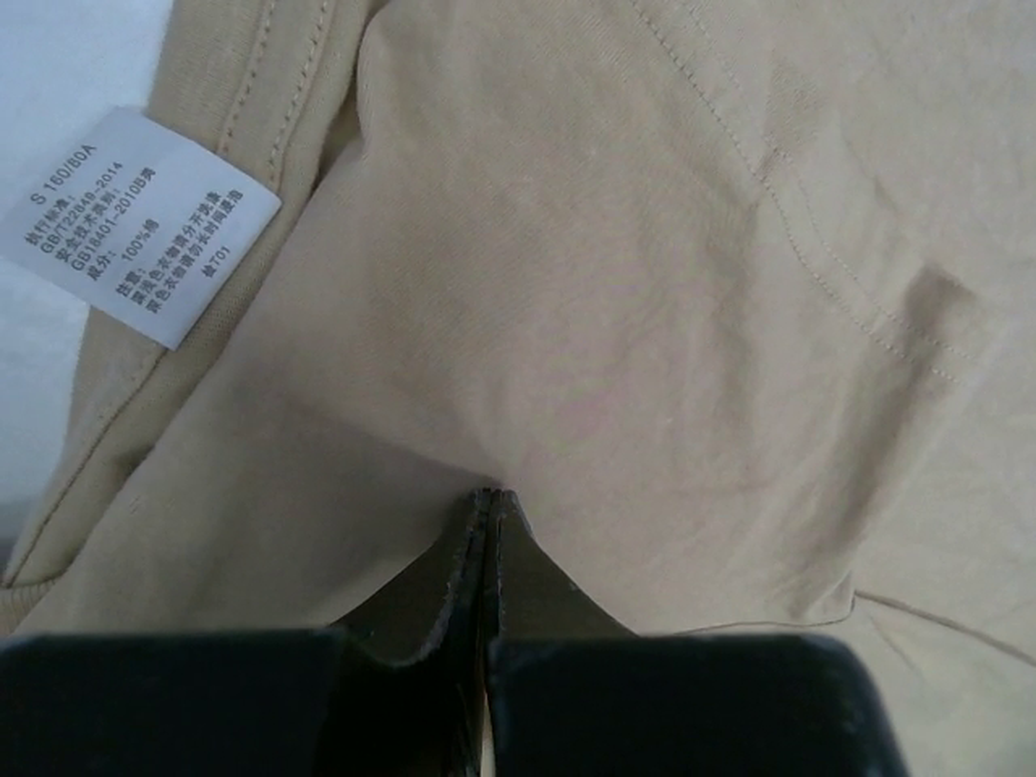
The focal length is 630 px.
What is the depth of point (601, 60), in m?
0.128
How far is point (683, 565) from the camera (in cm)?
17.7
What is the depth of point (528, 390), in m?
0.143
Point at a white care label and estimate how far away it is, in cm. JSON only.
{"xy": [138, 222], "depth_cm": 10.7}
